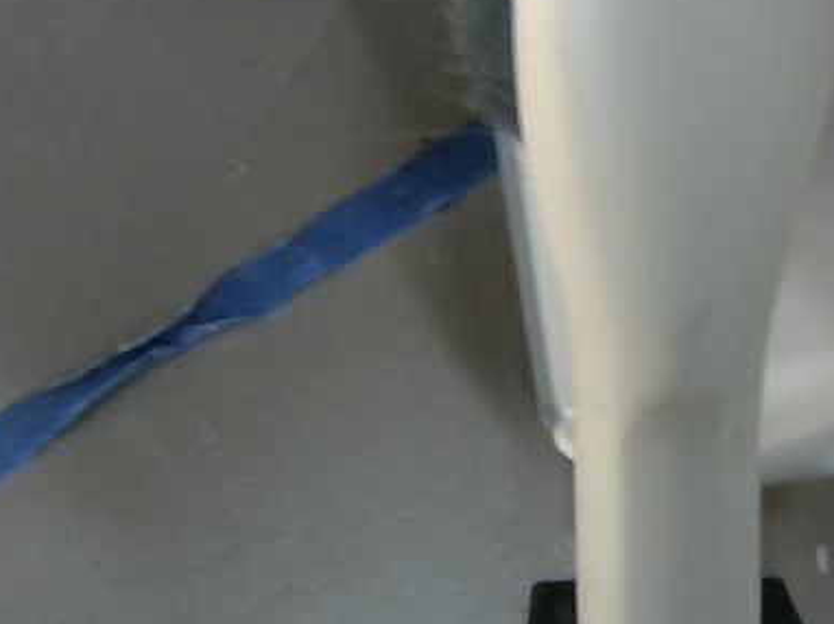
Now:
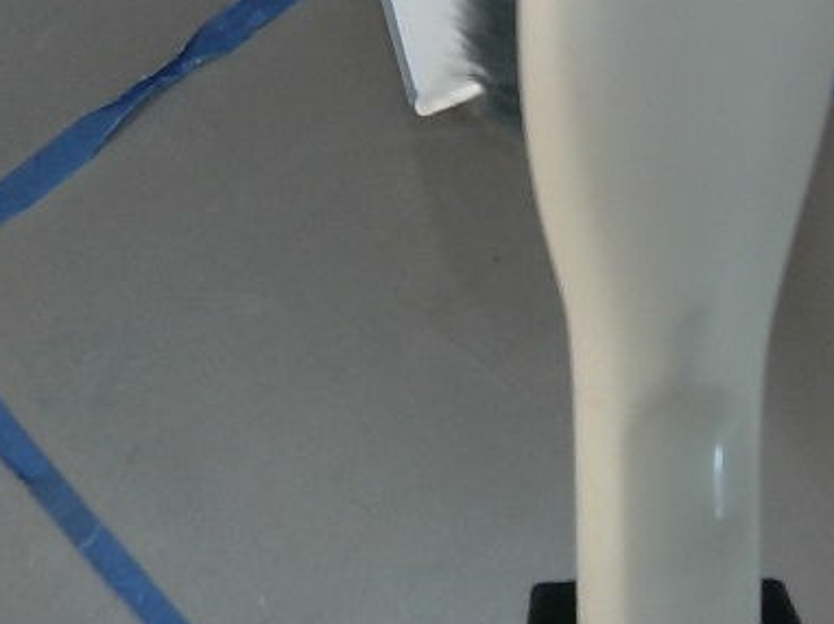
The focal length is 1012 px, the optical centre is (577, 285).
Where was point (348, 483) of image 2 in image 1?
out of view
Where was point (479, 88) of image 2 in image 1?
hidden
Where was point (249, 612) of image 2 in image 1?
out of view
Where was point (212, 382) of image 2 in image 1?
out of view
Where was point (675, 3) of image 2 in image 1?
moved
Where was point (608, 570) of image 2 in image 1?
moved
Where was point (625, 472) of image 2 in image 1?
moved
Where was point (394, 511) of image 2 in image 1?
out of view
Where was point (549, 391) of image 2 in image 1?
out of view
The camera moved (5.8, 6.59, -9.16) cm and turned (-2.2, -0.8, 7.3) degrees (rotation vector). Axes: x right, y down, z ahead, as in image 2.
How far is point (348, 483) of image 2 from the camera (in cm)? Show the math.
In image 1: out of view, so can't triangulate
Estimated depth ≈ 27.4 cm
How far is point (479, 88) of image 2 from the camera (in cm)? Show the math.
In image 1: hidden, so can't triangulate
Estimated depth ≈ 26.2 cm
